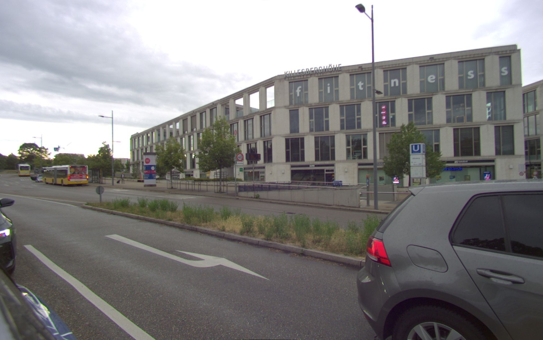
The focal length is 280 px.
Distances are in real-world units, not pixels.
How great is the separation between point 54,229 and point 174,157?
21809mm

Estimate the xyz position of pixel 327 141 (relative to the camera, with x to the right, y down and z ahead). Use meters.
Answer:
(8.28, -3.73, 38.84)

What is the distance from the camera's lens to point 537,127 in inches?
1819

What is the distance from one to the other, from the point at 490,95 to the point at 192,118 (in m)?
51.5

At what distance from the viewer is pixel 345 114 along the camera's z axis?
126 feet

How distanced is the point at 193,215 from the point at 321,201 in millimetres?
9672

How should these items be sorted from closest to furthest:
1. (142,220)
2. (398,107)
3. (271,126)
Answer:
1. (142,220)
2. (398,107)
3. (271,126)

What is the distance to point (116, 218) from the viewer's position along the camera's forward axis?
401 inches

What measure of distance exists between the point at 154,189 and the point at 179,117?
129 feet

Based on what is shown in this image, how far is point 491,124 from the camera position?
32890mm

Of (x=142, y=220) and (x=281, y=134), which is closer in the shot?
(x=142, y=220)

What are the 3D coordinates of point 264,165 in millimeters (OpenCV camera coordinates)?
(-355, -456, 42596)

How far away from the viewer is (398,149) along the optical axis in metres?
26.1

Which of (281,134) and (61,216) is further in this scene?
(281,134)

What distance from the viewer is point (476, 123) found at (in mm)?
33291

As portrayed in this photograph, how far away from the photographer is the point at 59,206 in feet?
47.2

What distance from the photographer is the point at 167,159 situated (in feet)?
95.1

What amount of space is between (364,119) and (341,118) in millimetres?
2935

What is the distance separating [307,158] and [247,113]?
1338 centimetres

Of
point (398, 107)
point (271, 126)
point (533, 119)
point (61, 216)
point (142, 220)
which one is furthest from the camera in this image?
point (533, 119)

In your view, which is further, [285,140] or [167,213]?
[285,140]

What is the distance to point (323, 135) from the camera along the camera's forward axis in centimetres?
3879

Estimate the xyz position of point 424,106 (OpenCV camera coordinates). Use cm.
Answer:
(1975, -755, 3538)
